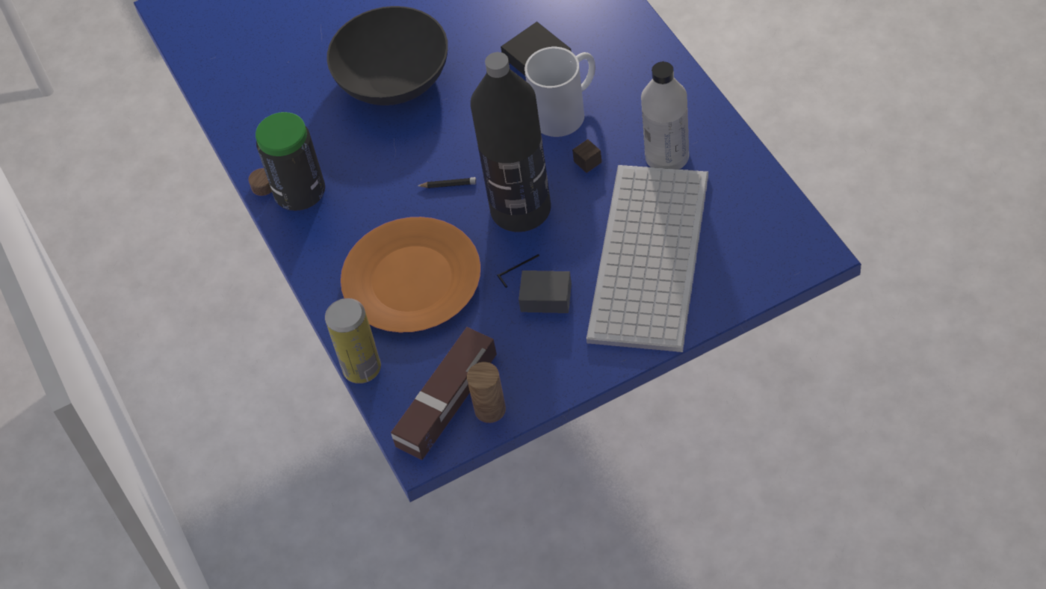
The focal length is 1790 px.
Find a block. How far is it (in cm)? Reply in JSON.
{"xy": [586, 155], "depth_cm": 256.8}
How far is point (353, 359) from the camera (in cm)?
236.5
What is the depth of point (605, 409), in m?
3.314
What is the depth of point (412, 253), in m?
2.530
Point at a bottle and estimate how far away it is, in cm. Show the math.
Position in the image: (510, 147)
Edges: (478, 146), (541, 137)
Span in the image = √((541 - 478)² + (146 - 137)²) = 64 px
Physical span ≈ 8.5 cm
Depth = focal length × physical span / span in the image = 1790 × 8.5 / 64 = 237.7 cm
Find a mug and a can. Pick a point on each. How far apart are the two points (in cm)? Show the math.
Mug: at (559, 88), depth ≈ 254.6 cm
Can: at (353, 340), depth ≈ 232.9 cm
Gap across the image ≈ 44.6 cm
Depth gap = 254.6 - 232.9 = 21.7 cm
Distance = √(gap across the image² + depth gap²) = √(44.6² + 21.7²) = 49.6 cm
